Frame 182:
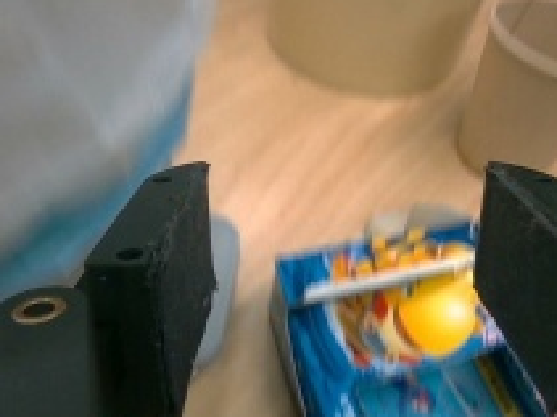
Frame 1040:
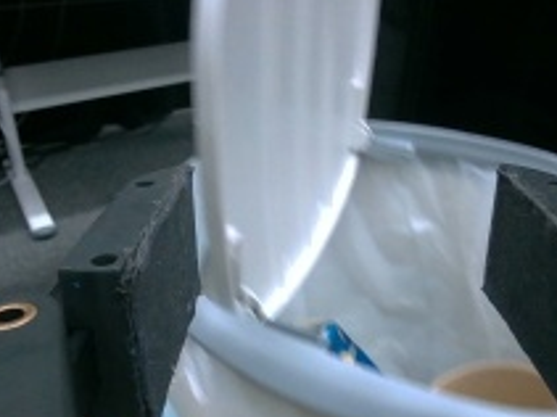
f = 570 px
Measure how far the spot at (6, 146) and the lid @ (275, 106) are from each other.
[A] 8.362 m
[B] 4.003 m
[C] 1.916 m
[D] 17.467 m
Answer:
C
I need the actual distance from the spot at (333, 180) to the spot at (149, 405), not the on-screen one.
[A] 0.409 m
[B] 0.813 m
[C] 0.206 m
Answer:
C
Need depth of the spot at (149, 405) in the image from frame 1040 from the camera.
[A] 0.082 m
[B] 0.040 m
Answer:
A
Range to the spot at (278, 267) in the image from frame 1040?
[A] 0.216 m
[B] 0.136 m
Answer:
A
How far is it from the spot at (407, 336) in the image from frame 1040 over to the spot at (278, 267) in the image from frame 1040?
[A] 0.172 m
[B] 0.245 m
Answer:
A
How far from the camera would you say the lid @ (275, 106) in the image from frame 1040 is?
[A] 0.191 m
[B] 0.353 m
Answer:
A
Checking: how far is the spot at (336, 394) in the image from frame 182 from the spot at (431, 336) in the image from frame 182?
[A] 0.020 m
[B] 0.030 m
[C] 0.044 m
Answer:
C
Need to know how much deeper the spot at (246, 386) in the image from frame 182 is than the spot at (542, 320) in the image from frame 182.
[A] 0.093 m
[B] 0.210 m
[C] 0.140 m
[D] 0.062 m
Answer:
C
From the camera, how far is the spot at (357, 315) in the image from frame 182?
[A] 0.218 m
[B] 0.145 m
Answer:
A
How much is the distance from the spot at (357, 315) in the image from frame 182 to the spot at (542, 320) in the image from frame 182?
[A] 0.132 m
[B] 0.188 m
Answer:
A
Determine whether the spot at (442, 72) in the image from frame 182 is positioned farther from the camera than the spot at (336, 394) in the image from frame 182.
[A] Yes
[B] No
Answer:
A
